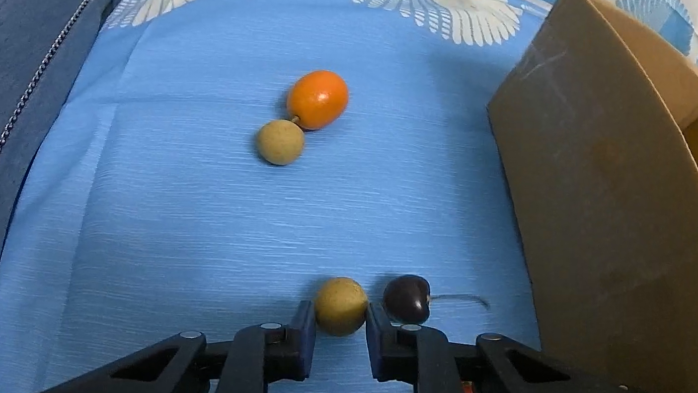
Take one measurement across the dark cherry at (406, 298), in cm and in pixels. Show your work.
Actual size ≈ 2.5 cm
Edge pixels: (383, 297), (430, 300)
Size in the image = √((430 - 383)² + (300 - 297)²) = 47 px
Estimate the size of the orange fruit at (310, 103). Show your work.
Actual size ≈ 4.1 cm
Edge pixels: (290, 117), (344, 81)
Size in the image = √((344 - 290)² + (117 - 81)²) = 65 px
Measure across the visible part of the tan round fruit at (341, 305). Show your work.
Actual size ≈ 2.5 cm
Edge pixels: (341, 277), (341, 336)
Size in the image = 336 - 277 = 59 px
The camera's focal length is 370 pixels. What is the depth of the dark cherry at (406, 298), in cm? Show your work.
Distance = focal length · actual size / size in the image = 370 · 2.5 / 47 = 19.7 cm
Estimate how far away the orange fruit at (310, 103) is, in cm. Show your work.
Distance = focal length · actual size / size in the image = 370 · 4.1 / 65 = 23.3 cm
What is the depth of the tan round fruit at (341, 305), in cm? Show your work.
Distance = focal length · actual size / size in the image = 370 · 2.5 / 59 = 15.7 cm
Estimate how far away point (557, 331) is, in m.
0.19
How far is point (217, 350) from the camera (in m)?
0.09
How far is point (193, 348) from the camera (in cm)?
8.5
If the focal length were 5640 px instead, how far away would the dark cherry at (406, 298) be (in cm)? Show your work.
Distance = focal length · actual size / size in the image = 5640 · 2.5 / 47 = 300.0 cm
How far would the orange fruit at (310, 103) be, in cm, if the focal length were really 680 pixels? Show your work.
Distance = focal length · actual size / size in the image = 680 · 4.1 / 65 = 42.9 cm
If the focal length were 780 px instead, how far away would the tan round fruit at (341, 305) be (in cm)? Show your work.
Distance = focal length · actual size / size in the image = 780 · 2.5 / 59 = 33.1 cm
